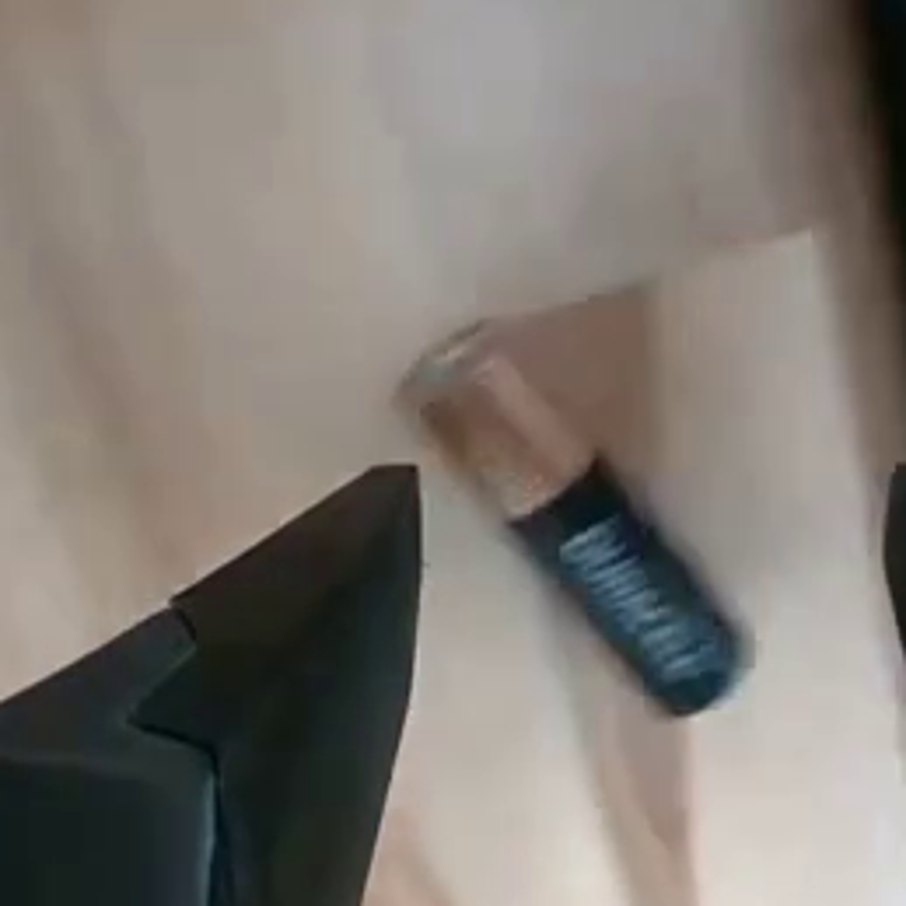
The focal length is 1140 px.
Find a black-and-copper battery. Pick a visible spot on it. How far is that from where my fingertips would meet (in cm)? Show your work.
Where the fingertips would meet: pixel (658, 516), depth ≈ 10.9 cm
Black-and-copper battery: pixel (596, 547), depth ≈ 14.1 cm
Forward = object depth − fingertip depth = 14.1 − 10.9 = 3.2 cm
Right of the fingertips ≈ -0.5 cm
Down from the fingertips ≈ 0.9 cm
Total distance = √(forward² + right² + down²) = √(3.2² + (-0.5)² + 0.9²) = 3.4 cm
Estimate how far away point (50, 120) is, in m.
0.115
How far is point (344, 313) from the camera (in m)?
0.127
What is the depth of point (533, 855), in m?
0.148
